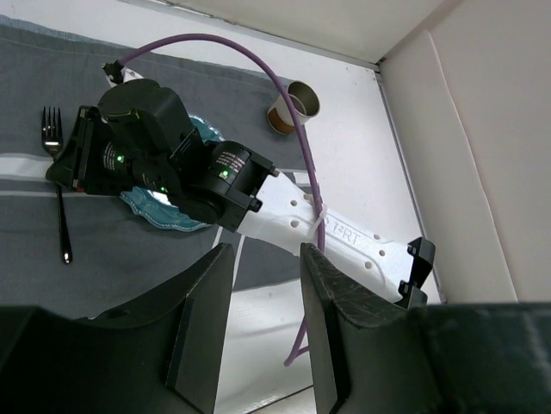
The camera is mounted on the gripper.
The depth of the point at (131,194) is 19 inches.
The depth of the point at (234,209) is 12 inches.
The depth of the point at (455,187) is 33 inches.
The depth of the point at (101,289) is 17 inches.
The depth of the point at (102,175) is 15 inches.
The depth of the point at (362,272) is 13 inches.
